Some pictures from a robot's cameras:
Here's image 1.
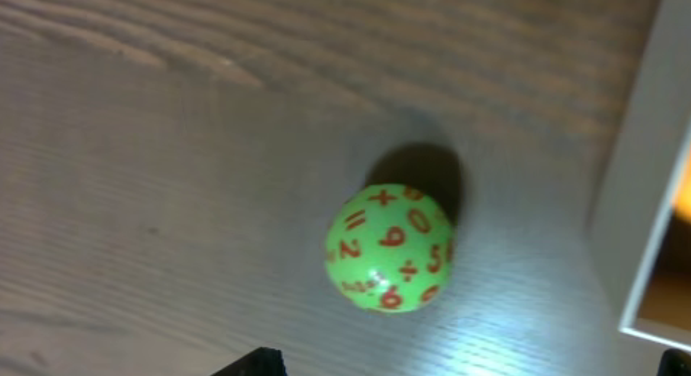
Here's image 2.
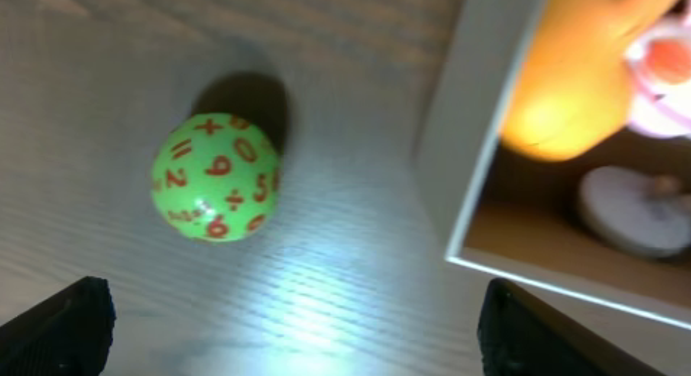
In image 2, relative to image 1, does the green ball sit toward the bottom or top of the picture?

top

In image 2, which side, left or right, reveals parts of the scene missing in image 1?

right

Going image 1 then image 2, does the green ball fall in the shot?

no

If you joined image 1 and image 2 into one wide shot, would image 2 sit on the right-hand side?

yes

